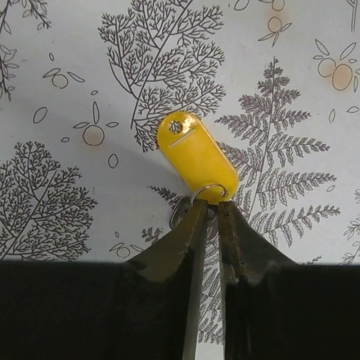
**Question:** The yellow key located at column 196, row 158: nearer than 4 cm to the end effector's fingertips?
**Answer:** Yes.

